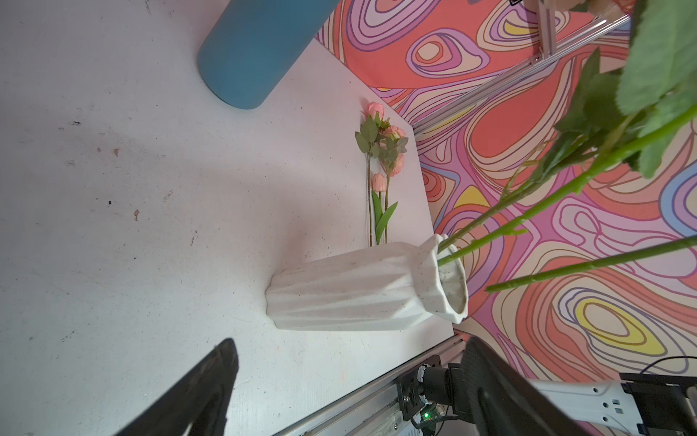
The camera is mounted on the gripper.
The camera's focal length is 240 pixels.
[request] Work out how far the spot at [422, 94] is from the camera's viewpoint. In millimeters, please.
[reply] 848 mm
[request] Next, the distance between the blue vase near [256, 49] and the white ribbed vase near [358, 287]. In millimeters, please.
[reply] 285 mm
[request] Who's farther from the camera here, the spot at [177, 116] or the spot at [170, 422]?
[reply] the spot at [177, 116]
